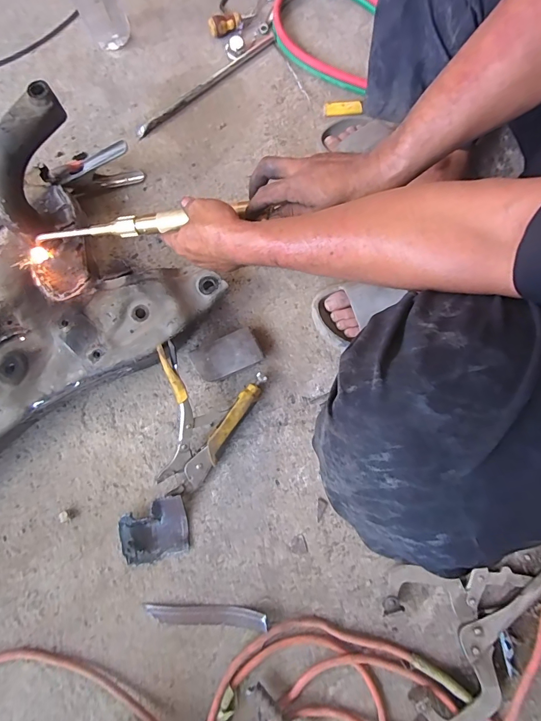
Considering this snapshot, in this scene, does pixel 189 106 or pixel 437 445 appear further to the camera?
pixel 189 106

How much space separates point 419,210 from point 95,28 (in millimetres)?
775

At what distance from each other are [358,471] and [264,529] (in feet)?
1.33

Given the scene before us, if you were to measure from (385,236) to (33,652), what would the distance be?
70.1cm

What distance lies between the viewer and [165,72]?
0.69 metres

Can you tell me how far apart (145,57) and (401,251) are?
0.73 metres

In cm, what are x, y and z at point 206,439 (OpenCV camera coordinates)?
(-9.7, 11.7, 58.4)

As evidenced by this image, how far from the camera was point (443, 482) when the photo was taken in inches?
7.69

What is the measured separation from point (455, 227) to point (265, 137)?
1.705 feet

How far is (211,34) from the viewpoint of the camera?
68.8 cm

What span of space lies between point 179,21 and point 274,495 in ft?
2.98

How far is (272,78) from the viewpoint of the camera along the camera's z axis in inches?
27.03

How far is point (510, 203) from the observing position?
26.0 centimetres

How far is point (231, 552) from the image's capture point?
1.871 ft

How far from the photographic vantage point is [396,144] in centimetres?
34.9

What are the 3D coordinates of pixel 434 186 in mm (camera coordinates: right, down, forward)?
(130, -138, 297)

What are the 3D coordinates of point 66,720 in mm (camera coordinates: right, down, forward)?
(-275, 481, 542)

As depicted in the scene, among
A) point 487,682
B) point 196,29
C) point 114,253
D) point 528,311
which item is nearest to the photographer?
point 528,311

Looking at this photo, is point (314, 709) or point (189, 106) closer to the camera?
point (314, 709)

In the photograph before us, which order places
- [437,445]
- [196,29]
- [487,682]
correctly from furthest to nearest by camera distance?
[196,29] > [487,682] > [437,445]

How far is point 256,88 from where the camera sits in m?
0.68

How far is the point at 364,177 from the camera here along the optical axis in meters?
0.37

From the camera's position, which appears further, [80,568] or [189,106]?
[189,106]
